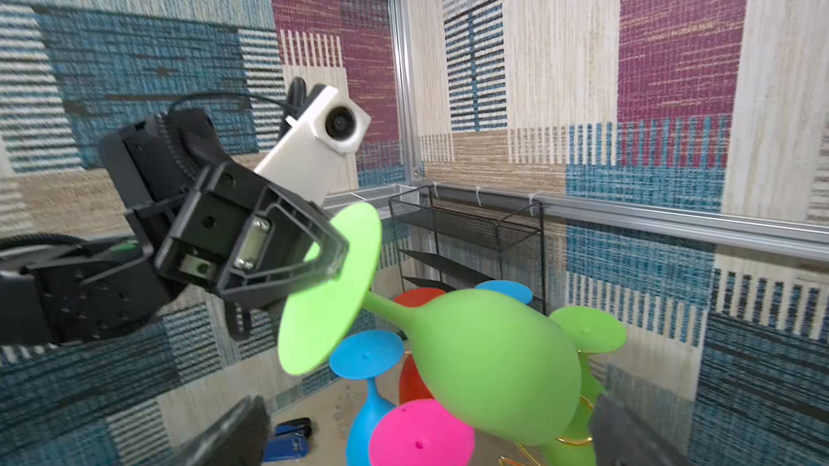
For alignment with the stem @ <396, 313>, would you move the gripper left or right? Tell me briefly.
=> The stem @ <396, 313> is positioned to the gripper's left.
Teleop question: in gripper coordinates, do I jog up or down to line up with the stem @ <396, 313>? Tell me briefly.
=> Move the gripper down.
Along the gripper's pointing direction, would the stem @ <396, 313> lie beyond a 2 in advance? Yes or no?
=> yes
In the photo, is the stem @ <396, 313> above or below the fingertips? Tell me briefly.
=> In the photo, the stem @ <396, 313> is above the fingertips.
